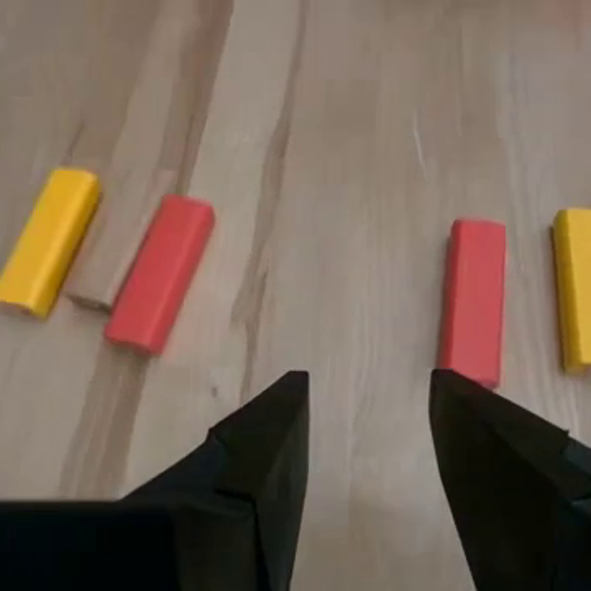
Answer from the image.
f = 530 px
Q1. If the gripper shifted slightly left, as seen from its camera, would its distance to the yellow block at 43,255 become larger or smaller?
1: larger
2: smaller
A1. 2

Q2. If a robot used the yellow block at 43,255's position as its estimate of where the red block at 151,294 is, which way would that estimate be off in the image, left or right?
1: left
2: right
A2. 1

